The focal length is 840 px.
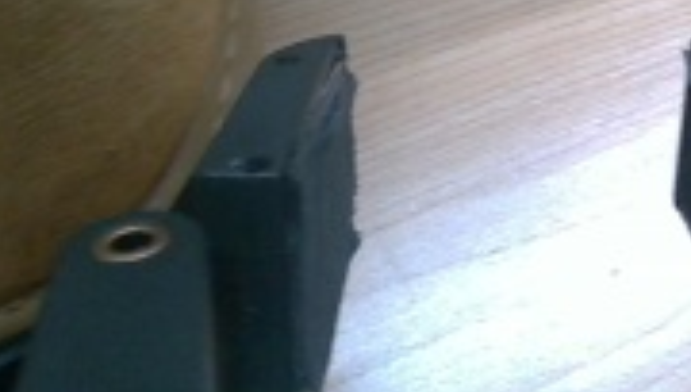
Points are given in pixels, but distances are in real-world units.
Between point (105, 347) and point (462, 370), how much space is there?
3.92 inches

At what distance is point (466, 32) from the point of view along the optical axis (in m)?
0.194

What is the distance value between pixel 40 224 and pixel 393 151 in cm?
8.8

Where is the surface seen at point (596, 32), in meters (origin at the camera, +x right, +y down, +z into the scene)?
(0.061, -0.040, 0.194)

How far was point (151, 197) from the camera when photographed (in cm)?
10.2

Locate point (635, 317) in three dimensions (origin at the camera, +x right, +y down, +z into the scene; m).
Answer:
(0.057, 0.024, 0.160)

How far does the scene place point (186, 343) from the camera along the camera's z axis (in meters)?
0.066

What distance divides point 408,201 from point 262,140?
89mm

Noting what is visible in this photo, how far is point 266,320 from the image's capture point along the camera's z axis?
0.280ft

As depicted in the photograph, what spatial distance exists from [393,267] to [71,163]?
0.079 m

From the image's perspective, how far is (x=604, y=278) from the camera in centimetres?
16.4

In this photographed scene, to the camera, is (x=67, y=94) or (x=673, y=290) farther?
(x=673, y=290)

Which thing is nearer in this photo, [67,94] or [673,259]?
[67,94]

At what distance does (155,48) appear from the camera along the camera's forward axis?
0.104m

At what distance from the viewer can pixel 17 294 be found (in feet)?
0.314

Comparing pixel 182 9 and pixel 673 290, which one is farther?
pixel 673 290

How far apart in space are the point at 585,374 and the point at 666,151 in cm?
5.5

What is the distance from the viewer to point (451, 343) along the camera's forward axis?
0.158 metres

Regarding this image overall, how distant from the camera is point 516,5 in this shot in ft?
0.648

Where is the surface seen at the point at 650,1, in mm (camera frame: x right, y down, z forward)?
(77, -49, 199)

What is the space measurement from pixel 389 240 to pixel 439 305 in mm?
17
